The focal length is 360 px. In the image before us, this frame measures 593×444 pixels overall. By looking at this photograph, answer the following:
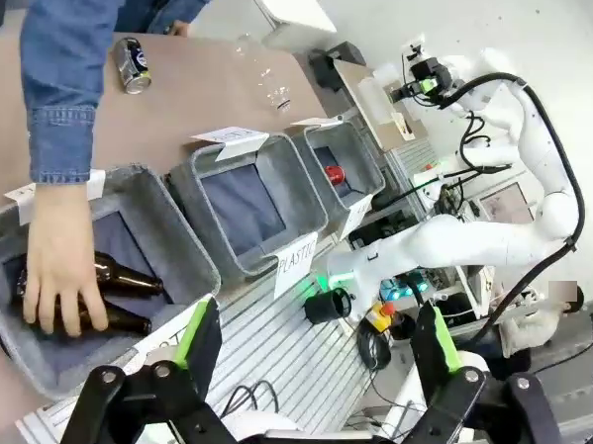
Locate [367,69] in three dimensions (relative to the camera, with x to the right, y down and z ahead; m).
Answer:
(0.482, -1.026, 2.241)

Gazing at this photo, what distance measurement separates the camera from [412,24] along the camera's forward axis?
3.019m

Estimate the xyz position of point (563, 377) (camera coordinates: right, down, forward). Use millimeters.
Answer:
(2274, 1303, 2226)

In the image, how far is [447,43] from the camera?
2.930m

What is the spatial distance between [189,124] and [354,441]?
2.328 ft

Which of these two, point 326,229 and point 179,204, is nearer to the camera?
point 179,204

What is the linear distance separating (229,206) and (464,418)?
635mm

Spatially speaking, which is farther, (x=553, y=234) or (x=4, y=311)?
(x=553, y=234)

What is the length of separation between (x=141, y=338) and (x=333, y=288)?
0.671 meters

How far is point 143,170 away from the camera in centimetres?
48.1

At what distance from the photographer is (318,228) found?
0.735m

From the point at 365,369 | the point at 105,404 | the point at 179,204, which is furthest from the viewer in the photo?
the point at 365,369

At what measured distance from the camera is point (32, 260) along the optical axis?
0.299 meters

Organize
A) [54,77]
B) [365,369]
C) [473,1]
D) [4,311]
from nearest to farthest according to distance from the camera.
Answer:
[54,77]
[4,311]
[365,369]
[473,1]

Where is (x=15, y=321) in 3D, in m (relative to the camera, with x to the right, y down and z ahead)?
(-0.339, 0.120, 0.326)

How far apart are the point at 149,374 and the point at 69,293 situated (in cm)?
30.0

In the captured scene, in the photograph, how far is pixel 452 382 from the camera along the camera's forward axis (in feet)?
0.290

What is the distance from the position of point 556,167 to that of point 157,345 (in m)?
0.868

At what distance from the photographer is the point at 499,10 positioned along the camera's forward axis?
256.3cm

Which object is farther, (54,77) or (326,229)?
(326,229)

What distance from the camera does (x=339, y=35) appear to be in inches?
133.09

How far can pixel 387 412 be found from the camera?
0.969 meters

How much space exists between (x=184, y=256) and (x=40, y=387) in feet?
0.913
